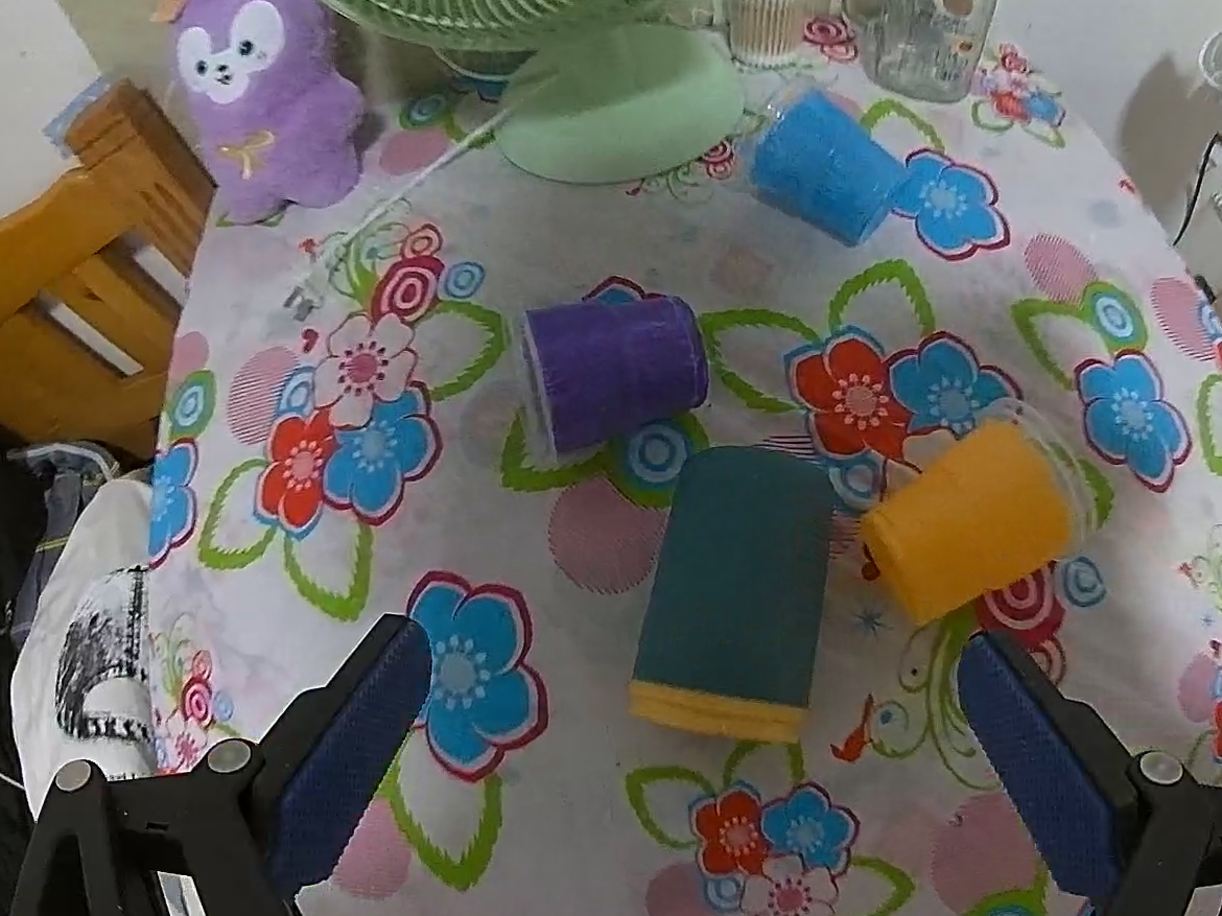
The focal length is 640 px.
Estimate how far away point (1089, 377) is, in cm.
30.6
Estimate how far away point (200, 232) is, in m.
0.415
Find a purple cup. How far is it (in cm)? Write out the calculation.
Position in the image: (617, 374)
Opposite edges: (594, 293), (639, 428)
Span in the image = √((639 − 594)² + (428 − 293)²) = 142 px
Real span ≈ 6.2 cm
Distance = focal length × real span ÷ span in the image = 640 × 6.2 ÷ 142 = 27.9 cm
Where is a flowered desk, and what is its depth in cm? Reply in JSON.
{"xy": [894, 912], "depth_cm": 21.2}
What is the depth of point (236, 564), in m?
0.287
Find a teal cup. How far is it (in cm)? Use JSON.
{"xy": [732, 593], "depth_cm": 22.3}
